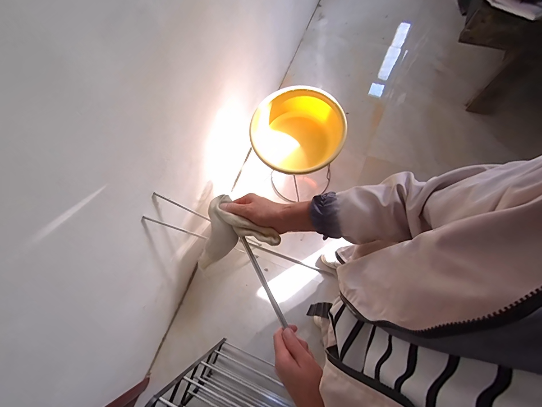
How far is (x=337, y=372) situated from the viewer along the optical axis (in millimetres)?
295

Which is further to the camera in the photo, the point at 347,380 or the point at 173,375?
the point at 173,375

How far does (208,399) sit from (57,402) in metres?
0.495

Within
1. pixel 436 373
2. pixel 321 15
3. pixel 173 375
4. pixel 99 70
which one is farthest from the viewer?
pixel 321 15

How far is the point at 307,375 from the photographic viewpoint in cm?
38.8

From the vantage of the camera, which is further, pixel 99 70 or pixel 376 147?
pixel 376 147

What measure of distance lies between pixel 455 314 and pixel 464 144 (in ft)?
5.247

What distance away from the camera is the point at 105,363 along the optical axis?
1016 mm

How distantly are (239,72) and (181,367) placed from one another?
4.803 ft

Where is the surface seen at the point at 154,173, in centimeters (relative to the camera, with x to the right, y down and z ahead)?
(-40.1, -10.1, 89.5)

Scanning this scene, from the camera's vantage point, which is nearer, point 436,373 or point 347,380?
point 436,373

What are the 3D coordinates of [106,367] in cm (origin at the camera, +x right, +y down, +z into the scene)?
(-64.4, 64.2, 101.8)

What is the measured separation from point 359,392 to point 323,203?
0.258 metres

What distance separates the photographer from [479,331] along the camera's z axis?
16.7cm

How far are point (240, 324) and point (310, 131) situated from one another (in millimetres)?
1060

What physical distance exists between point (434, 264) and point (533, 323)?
91 millimetres

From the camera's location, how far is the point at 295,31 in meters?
1.615

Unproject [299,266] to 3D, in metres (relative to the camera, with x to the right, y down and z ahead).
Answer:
(0.154, 0.341, 1.403)

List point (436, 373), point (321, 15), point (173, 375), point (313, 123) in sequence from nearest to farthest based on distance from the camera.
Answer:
1. point (436, 373)
2. point (313, 123)
3. point (173, 375)
4. point (321, 15)

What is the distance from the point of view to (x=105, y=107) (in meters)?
0.745

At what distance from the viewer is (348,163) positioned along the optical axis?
1596 mm

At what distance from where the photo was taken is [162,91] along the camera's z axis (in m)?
0.850

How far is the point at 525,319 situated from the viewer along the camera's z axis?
0.152 metres
